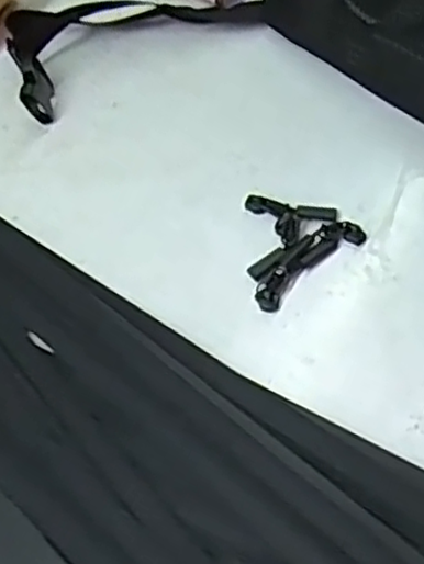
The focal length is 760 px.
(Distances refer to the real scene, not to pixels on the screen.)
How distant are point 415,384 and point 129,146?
24.5cm

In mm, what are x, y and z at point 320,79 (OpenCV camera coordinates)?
(74, -139, 503)

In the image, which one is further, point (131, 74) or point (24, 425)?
point (131, 74)

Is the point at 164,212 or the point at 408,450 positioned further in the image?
the point at 164,212

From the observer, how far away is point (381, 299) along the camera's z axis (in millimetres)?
405

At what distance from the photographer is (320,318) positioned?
40.8 cm

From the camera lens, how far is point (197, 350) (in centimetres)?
40.7

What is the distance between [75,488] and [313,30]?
1.040 ft

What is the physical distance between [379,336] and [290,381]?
2.03 inches

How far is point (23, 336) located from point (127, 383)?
0.222ft

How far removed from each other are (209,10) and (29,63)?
13.3cm

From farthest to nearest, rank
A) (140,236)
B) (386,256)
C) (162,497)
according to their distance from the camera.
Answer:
(140,236), (386,256), (162,497)

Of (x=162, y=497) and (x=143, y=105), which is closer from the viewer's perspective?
(x=162, y=497)

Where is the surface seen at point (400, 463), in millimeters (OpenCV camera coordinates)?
(88, 83, 356)

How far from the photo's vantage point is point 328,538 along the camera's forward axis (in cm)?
34.6

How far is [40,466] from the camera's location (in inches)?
15.57

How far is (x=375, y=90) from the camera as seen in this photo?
18.78 inches

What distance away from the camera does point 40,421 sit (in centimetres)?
40.8

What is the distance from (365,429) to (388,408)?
1.6cm

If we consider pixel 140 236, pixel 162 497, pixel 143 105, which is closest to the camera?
pixel 162 497

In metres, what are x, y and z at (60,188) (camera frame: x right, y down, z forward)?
(-0.092, -0.061, 0.492)

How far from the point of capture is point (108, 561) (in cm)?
36.5

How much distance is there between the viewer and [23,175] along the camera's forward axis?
0.503 meters
